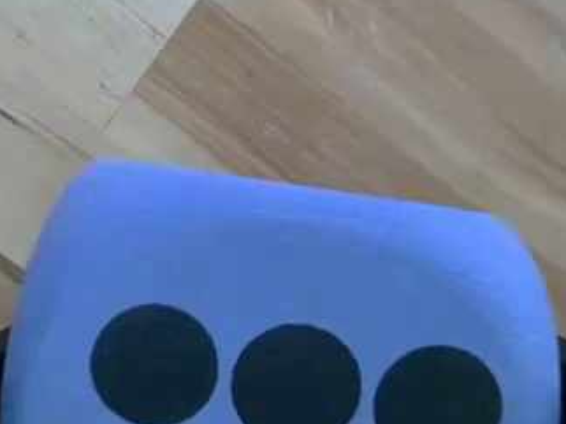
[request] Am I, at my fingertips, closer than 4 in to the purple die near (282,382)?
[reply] yes
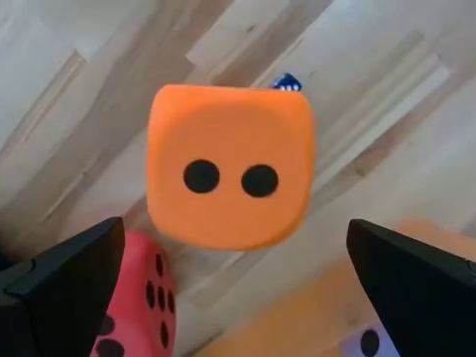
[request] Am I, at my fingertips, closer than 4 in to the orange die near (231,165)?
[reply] yes
